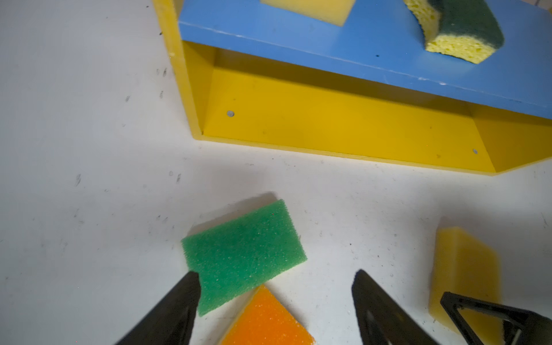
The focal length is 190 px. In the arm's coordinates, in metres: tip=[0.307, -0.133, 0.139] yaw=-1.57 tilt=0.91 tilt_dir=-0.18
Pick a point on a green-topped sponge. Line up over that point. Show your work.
Green-topped sponge: at (243, 256)
Where the gripper would land: (248, 270)
Error right in the image ~ -0.005 m
Error up in the image ~ 0.012 m
Image right, in the arm's axes = (cos(yaw), sin(yaw)) = (cos(-1.57), sin(-1.57)) = (0.001, -1.000)
Image up, in the arm's axes = (-sin(yaw), cos(yaw)) = (1.000, 0.001)
Move = error right * image right + error up * image up = -0.005 * (0.001, -1.000) + 0.012 * (1.000, 0.001) = (0.012, 0.005) m
Goal = tip + move = (0.307, -0.133) + (0.012, 0.005) = (0.319, -0.128) m
Distance to move = sqrt(0.012**2 + 0.005**2) = 0.013 m
Already lined up (within 0.02 m)? 0.013 < 0.02, so yes
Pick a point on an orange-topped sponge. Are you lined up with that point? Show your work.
Orange-topped sponge: at (266, 319)
Where the gripper would land: (248, 270)
Error right in the image ~ 0.019 m
Error up in the image ~ -0.038 m
Image right, in the arm's axes = (cos(yaw), sin(yaw)) = (cos(-1.57), sin(-1.57)) = (0.001, -1.000)
Image up, in the arm's axes = (-sin(yaw), cos(yaw)) = (1.000, 0.001)
Move = error right * image right + error up * image up = 0.019 * (0.001, -1.000) + (-0.038) * (1.000, 0.001) = (-0.038, -0.019) m
Goal = tip + move = (0.307, -0.133) + (-0.038, -0.019) = (0.269, -0.152) m
Distance to move = sqrt((-0.038)**2 + (-0.019)**2) = 0.042 m
Lined up (within 0.02 m)? 0.042 >= 0.02, so no
